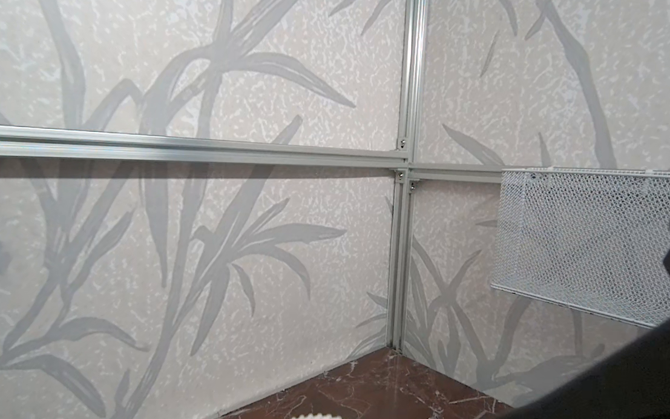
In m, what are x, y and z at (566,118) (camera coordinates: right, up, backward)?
(0.374, 0.134, -0.683)

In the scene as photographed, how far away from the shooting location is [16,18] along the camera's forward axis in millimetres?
450

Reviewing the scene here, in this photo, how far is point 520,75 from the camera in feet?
2.42

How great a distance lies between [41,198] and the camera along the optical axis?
0.47m

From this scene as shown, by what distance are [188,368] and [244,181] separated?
28.8 centimetres

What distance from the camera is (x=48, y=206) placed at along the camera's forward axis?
1.573ft

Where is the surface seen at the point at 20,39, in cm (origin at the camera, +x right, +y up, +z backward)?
(-34.2, 17.0, -45.4)

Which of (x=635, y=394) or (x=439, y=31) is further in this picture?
(x=439, y=31)

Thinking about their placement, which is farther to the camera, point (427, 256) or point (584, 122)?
point (427, 256)

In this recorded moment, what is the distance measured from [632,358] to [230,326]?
0.64m

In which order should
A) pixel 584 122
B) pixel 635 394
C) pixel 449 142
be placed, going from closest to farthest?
pixel 635 394 → pixel 584 122 → pixel 449 142

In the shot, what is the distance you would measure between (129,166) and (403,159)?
52.8 centimetres

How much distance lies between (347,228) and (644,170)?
482 millimetres

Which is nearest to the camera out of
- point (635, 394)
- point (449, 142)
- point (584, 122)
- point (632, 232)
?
point (635, 394)

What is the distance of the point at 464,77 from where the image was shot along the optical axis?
812mm

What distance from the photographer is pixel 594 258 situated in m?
0.64

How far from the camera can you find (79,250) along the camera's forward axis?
1.656 feet

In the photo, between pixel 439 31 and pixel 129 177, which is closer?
pixel 129 177

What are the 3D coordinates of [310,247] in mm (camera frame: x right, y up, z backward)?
(-46, -70, -764)

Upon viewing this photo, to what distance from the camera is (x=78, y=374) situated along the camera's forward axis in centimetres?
51.1

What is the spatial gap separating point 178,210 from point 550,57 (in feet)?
2.08

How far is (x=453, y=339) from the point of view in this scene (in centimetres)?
83.8

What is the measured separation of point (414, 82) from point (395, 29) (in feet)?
0.34
